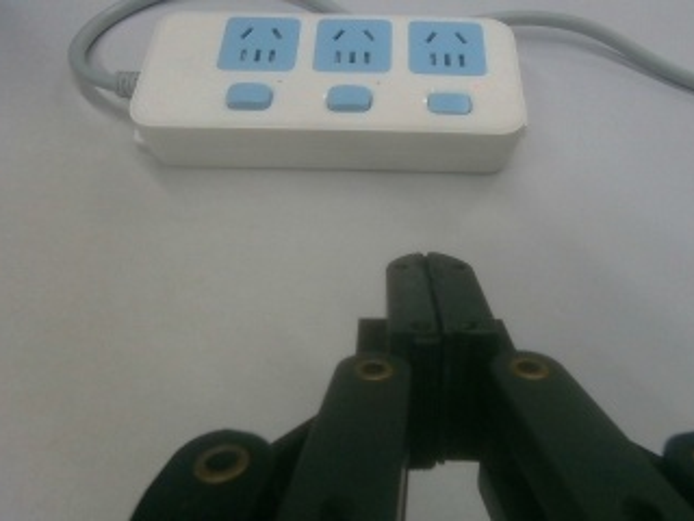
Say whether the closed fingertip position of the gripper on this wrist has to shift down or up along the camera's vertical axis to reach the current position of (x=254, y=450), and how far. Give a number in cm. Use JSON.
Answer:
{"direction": "down", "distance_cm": 1.8}

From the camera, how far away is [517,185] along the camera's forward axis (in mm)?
211

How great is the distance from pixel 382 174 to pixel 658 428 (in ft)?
0.492

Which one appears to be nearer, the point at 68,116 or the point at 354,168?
the point at 354,168

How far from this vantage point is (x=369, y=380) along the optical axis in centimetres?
7.0

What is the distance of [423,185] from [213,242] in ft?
0.314

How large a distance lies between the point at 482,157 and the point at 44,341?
193 millimetres

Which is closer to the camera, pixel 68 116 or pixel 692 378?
pixel 692 378

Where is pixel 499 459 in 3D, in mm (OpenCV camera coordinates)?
(23, 30, 69)

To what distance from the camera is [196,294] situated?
196 mm

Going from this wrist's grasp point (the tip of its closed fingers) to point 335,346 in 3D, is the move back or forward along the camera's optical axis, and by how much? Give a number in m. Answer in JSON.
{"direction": "forward", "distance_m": 0.072}

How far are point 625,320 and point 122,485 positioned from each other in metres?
0.196

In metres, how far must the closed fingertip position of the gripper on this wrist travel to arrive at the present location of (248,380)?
0.095

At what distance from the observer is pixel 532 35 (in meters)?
0.253

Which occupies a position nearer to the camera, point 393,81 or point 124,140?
point 393,81

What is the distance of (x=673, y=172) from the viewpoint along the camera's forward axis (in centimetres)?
21.0

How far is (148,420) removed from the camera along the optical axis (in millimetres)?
176

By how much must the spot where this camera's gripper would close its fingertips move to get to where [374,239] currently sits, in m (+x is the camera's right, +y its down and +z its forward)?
(-0.006, -0.015, 0.091)

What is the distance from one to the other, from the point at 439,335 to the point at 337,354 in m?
0.106

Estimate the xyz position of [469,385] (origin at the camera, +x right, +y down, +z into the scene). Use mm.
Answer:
(21, 21, 79)

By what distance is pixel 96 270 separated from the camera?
203mm

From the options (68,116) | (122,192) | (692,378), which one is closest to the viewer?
(692,378)

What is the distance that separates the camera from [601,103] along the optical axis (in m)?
0.230

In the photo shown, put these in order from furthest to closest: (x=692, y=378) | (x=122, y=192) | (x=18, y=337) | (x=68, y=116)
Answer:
(x=68, y=116) > (x=122, y=192) > (x=18, y=337) > (x=692, y=378)

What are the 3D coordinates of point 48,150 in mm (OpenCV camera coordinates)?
(-140, -52, 232)

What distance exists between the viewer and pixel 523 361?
0.237 ft

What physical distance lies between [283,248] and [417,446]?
13.4 cm
